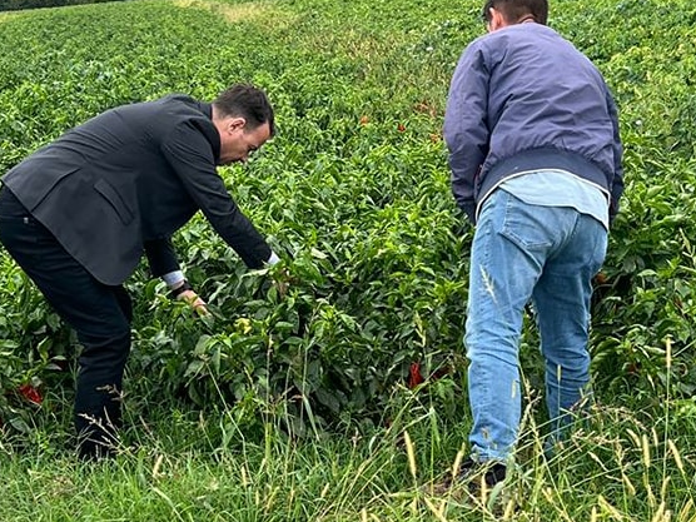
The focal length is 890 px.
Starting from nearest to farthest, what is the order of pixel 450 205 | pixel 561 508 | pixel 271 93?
pixel 561 508 < pixel 450 205 < pixel 271 93

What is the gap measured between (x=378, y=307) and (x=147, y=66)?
12.7m

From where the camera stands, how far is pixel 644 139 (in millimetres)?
6787

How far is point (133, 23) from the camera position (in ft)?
105

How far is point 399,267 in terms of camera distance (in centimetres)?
470

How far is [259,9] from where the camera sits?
37.6 meters

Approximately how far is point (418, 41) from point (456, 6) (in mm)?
8563

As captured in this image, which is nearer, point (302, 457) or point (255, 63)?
point (302, 457)

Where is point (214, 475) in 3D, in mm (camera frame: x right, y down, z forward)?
(-535, 860, 3516)

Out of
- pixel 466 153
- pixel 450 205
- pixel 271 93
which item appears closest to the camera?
pixel 466 153

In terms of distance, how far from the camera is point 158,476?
3.53 metres

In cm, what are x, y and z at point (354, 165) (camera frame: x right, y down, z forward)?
(6, -79, 743)

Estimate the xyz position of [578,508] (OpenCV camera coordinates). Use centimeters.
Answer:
(76, 82, 289)

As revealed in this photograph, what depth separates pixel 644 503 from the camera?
3.18 meters

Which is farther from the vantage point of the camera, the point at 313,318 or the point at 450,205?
the point at 450,205

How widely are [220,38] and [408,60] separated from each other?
329 inches

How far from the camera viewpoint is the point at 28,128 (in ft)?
34.5

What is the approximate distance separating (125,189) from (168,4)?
46093 mm

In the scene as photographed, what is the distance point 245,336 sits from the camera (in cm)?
415

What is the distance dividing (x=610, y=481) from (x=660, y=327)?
0.89m

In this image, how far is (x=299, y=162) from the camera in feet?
28.2

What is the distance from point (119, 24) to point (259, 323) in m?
30.5

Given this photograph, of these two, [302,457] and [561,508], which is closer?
[561,508]
